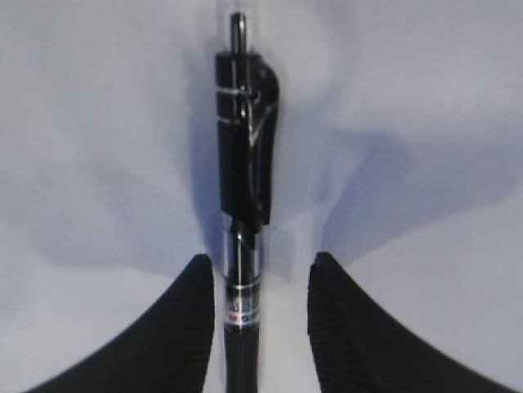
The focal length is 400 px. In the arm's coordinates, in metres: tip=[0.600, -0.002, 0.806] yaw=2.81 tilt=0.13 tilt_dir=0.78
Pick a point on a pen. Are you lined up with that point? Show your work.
Pen: at (243, 188)
Where the gripper would land: (259, 264)
Error right in the picture ≈ -0.004 m
Error up in the picture ≈ 0.025 m
Picture right, in the arm's axes = (cos(yaw), sin(yaw)) = (cos(2.81), sin(2.81)) = (-0.946, 0.326)
Picture up, in the arm's axes = (-sin(yaw), cos(yaw)) = (-0.326, -0.946)
Move = error right × picture right + error up × picture up = -0.004 × (-0.946, 0.326) + 0.025 × (-0.326, -0.946) = (-0.004, -0.025) m
Target = tip + move = (0.600, -0.002) + (-0.004, -0.025) = (0.596, -0.027) m
Length of the move = √((-0.004)² + (-0.025)²) = 0.025 m
Lined up (within 0.02 m)? 0.025 ≥ 0.02, so no
